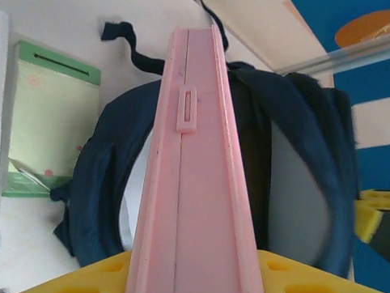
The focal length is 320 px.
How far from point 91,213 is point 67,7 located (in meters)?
0.244

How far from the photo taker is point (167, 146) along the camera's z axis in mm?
102

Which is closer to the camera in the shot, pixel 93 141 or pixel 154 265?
pixel 154 265

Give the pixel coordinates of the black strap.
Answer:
[133,50]

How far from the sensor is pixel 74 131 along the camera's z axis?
1.124ft

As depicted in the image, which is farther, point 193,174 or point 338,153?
point 338,153

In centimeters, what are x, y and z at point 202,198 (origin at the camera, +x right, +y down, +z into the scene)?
(0.2, 1.4, 8.6)

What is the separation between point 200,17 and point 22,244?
485mm

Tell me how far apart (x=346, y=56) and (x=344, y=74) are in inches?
1.74

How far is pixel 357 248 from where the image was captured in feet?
2.324

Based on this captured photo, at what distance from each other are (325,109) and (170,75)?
21.4 cm

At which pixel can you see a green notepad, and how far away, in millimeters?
(52, 116), 324 millimeters

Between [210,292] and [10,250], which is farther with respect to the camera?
[10,250]

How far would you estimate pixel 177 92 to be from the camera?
4.92 inches

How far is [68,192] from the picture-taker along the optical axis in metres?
0.300

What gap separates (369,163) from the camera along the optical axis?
0.736 metres

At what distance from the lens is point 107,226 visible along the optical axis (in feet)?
0.900

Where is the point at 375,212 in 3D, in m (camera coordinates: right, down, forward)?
(0.163, 0.060, 0.287)

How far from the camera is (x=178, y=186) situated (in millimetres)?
90

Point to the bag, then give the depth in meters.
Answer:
[306, 157], 0.288 meters

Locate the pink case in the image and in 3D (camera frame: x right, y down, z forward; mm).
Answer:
(189, 198), at (-1, 14, 86)
